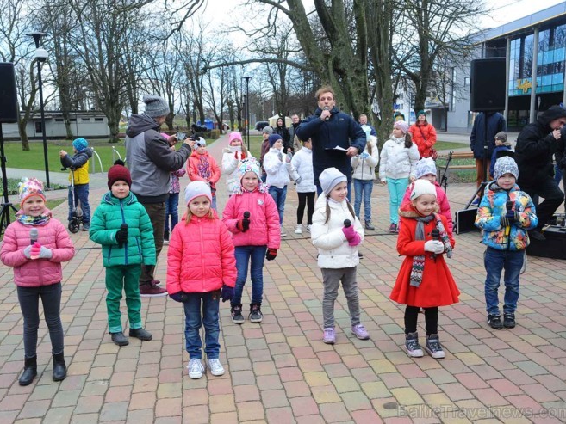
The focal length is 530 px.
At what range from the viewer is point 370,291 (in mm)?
5958

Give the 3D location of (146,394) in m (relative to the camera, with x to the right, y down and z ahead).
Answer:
(-0.97, 1.29, 3.75)

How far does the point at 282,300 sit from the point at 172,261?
206 cm

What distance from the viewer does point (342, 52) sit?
16.4 meters

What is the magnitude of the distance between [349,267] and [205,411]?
1.68 meters

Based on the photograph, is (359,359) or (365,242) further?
(365,242)

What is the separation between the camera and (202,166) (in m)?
8.31

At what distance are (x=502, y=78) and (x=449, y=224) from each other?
499 centimetres

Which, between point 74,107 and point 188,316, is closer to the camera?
point 188,316

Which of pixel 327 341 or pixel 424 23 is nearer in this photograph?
pixel 327 341

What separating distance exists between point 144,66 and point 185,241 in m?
49.8

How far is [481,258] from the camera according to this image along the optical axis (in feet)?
24.0

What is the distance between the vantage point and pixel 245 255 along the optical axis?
5021 millimetres

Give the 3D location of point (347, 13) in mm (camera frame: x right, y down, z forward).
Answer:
(2933, -9042, 24315)

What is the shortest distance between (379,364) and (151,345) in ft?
6.39

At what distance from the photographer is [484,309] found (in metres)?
5.38

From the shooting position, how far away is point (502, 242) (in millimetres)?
4783

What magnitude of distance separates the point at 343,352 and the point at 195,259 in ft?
4.87

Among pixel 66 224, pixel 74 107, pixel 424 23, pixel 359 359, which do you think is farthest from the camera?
pixel 74 107

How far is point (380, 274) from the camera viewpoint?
261 inches

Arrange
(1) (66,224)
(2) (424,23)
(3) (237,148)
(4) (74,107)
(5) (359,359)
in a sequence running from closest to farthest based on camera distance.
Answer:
(5) (359,359), (3) (237,148), (1) (66,224), (2) (424,23), (4) (74,107)

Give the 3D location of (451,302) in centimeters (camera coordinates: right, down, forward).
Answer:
(131, 70, 416)

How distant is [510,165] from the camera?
483 cm
